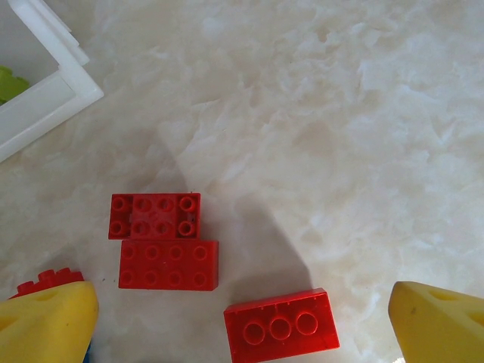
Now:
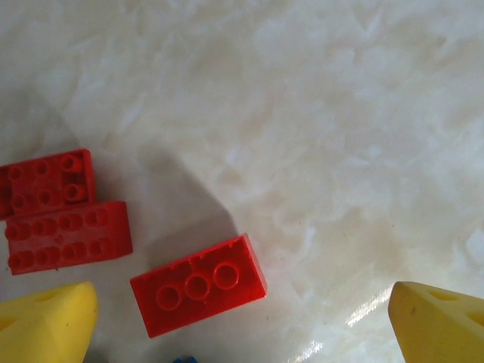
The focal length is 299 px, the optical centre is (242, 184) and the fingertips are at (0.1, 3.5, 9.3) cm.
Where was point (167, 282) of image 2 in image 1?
[254, 320]
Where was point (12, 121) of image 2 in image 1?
[132, 155]
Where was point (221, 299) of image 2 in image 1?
[297, 342]
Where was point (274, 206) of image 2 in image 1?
[346, 268]
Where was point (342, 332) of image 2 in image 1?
out of view
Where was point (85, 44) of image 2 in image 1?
[206, 105]
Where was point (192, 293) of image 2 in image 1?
[274, 333]
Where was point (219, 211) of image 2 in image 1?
[299, 264]
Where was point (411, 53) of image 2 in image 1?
[475, 164]
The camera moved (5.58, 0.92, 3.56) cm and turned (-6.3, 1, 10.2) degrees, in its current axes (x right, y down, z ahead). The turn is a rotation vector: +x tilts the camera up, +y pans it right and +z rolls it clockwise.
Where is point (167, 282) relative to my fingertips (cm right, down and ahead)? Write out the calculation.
In image 1: (254, 320)
Lens distortion: small
Corrected for the turn = (254, 320) rotated by (6.3, -1, -10.2) degrees = (268, 279)
Shift in x = 268 - 167 = 101 px
Pixels from centre = 268 - 242 = 26 px
Depth = (focal length * move right - pixels from centre * move ahead) / shift = (299 * 5.58 - 26 * 3.56) / 101 = (1668.42 - 92.56) / 101 = 1575.86 / 101 = 15.6 cm
Right of the camera = (x - centre x) * depth / focal length = (167 - 242) * 15.6 / 299 = -3.9 cm
Down from the camera = (y - centre y) * depth / focal length = (282 - 184) * 15.6 / 299 = 5.1 cm
From the fingertips = (right, down, depth) - fingertips = (-3.9, 5.1, 15.6) - (0.1, 3.5, 9.3) = (-4.0, 1.6, 6.3) cm
Would closing now pinch that exact spot? no
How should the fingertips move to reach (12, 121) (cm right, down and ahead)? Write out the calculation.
In image 1: (132, 155)
Lens distortion: small
Corrected for the turn = (132, 155) rotated by (6.3, -1, -10.2) degrees = (118, 142)
Shift in x = 118 - 12 = 106 px
Pixels from centre = 118 - 242 = -124 px
Depth = (focal length * move right - pixels from centre * move ahead) / shift = (299 * 5.58 - (-124) * 3.56) / 106 = (1668.42 - (-441.44)) / 106 = 2109.86 / 106 = 19.9 cm
Right of the camera: about -15.5 cm
Down from the camera: about -4.3 cm
From the fingertips = (right, down, depth) - fingertips = (-15.5, -4.3, 19.9) - (0.1, 3.5, 9.3) = (-15.6, -7.8, 10.6) cm
Would closing now pinch that exact spot? no
